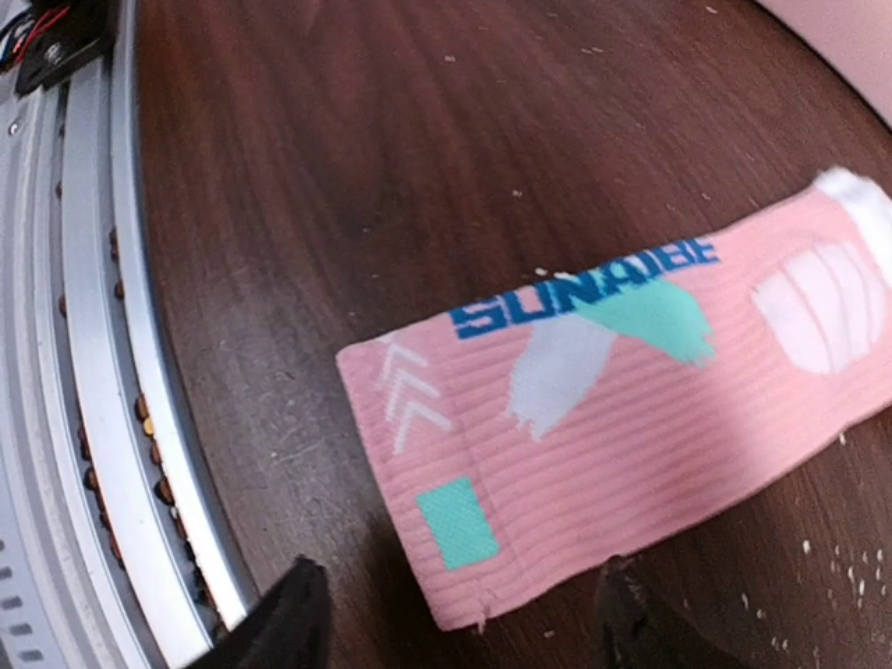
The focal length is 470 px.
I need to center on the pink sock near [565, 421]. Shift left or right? right
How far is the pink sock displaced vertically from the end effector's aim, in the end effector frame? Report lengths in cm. 1.3 cm up
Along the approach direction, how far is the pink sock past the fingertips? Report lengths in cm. 4.4 cm
